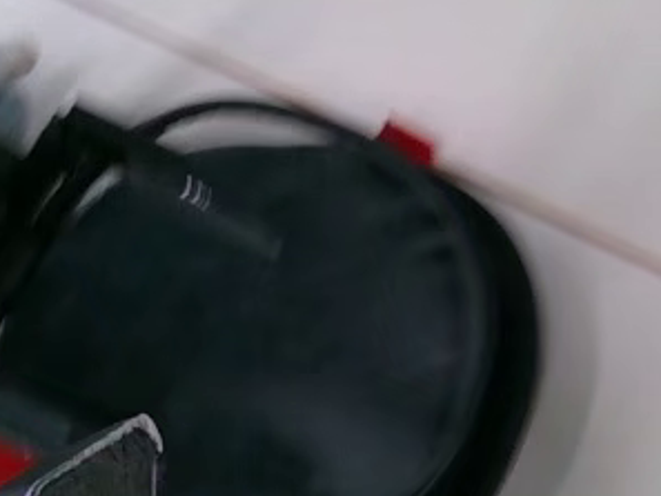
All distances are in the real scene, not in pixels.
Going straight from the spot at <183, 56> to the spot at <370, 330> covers 152 mm.
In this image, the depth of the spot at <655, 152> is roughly 335 mm.
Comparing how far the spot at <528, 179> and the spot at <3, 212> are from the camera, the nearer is the spot at <3, 212>.
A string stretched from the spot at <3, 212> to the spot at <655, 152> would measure 233 mm.
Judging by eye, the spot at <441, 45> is 368 mm from the camera.
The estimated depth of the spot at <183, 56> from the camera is 363 mm.
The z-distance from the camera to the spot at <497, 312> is 286 mm.
